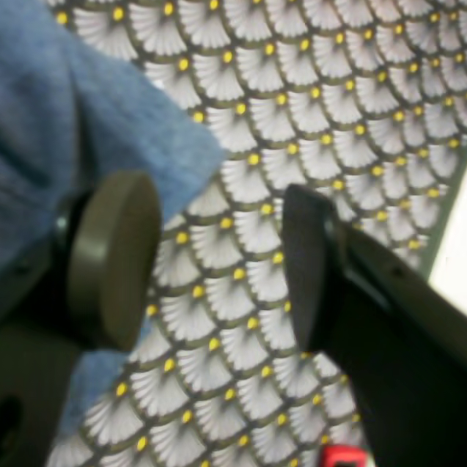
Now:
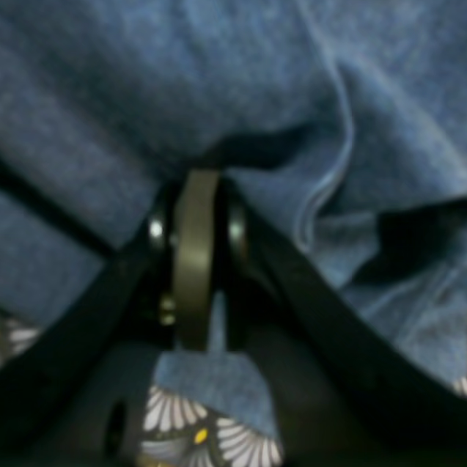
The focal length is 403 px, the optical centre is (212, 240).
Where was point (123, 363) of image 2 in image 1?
on the gripper
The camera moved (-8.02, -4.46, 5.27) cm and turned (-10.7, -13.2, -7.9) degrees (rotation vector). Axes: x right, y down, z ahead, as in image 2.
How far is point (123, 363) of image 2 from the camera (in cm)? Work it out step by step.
In image 1: it moves with the camera, so can't triangulate
Estimated depth ~ 7.2 cm
